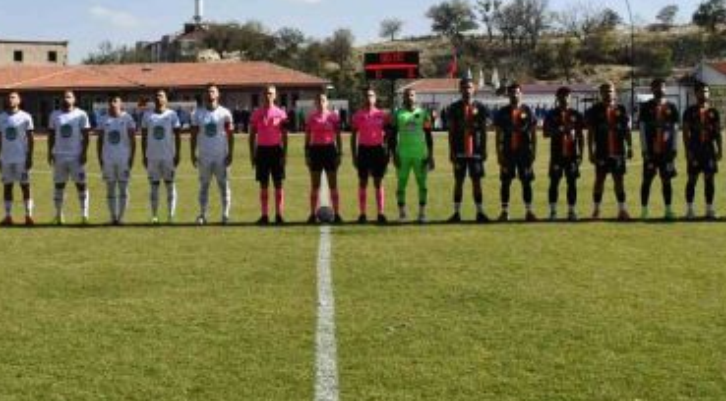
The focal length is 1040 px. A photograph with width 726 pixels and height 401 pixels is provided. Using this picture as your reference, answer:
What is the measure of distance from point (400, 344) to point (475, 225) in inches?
279

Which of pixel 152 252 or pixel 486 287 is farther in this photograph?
pixel 152 252

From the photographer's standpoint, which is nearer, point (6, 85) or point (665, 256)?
point (665, 256)

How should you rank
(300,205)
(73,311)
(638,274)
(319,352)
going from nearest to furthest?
(319,352)
(73,311)
(638,274)
(300,205)

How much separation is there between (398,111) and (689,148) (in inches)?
156

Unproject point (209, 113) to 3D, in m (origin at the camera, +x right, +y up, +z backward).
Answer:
(-2.08, 1.19, -13.99)

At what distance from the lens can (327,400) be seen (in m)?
5.67

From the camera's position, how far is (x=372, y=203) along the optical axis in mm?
17833

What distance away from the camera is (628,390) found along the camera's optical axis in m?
5.91

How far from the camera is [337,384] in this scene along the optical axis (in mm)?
5990

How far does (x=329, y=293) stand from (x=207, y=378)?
278cm

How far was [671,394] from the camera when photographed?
5841mm

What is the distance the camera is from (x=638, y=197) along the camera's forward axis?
18617 mm

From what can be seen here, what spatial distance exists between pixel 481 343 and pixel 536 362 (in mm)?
575

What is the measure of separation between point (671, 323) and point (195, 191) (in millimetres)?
14295

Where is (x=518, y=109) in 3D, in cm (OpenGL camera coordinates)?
(212, 126, -1437)

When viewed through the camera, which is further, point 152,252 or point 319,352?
point 152,252

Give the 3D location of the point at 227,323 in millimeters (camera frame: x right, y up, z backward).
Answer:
(-995, -899, -7624)

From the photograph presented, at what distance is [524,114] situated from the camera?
14420 mm

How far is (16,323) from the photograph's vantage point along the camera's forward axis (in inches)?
302

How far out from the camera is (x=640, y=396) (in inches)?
228

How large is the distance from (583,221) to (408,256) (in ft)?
13.9

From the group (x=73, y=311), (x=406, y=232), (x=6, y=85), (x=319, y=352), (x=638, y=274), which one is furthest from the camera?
(x=6, y=85)
